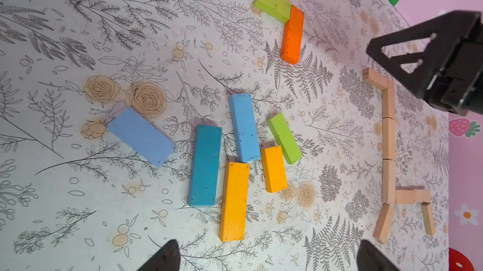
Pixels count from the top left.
The real width of the long yellow block at (232, 225) is roughly 30 millimeters.
The width of the light blue block at (240, 100) is 30 millimeters.
Weighing the long yellow block at (232, 225) against the orange block at (293, 27) for camera distance, the nearer is the long yellow block.
